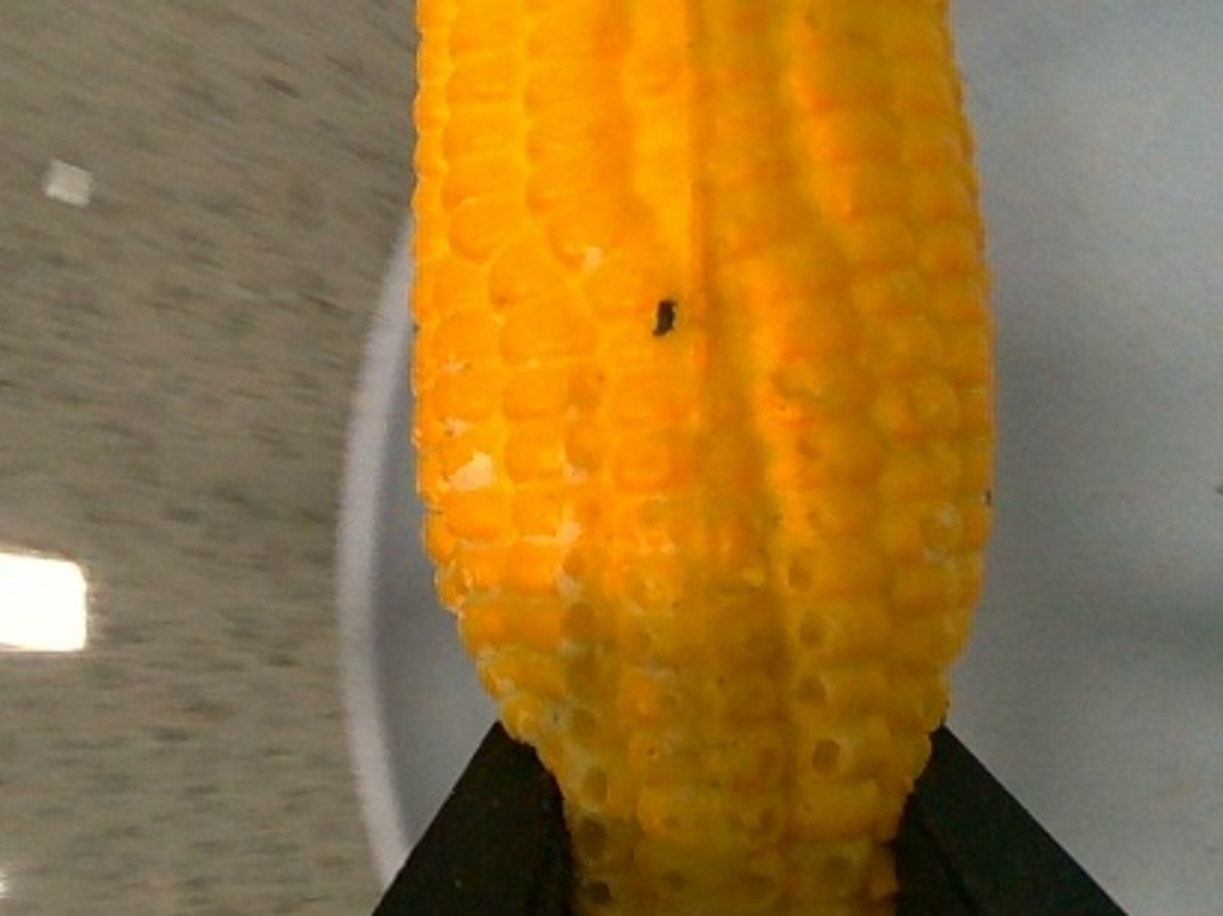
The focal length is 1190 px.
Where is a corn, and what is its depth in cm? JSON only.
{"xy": [703, 316], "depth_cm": 7.5}
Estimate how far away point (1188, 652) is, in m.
0.138
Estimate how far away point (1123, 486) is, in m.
0.139
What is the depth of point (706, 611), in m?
0.074
